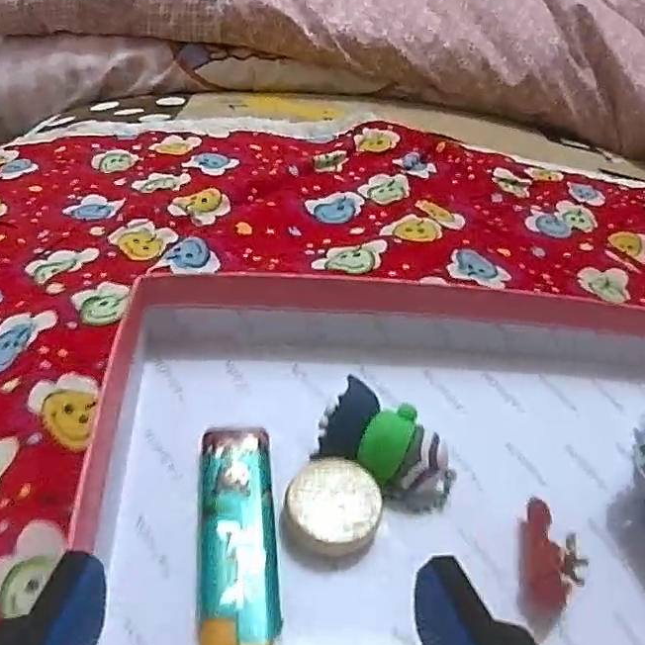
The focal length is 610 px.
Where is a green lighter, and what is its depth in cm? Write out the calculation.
Position in the image: (239, 544)
Endpoints: (197, 547), (276, 547)
Apparent span = 276 - 197 = 79 px
Actual span ≈ 2.4 cm
Depth = focal length × actual span / apparent span = 610 × 2.4 / 79 = 18.5 cm
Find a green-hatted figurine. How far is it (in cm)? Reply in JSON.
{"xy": [386, 445], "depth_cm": 19.3}
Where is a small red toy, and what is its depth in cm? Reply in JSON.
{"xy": [544, 559], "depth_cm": 17.6}
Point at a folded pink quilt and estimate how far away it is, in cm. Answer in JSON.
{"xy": [381, 0], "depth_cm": 54.9}
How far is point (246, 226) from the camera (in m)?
0.333
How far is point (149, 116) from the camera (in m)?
0.534
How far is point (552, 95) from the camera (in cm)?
55.1
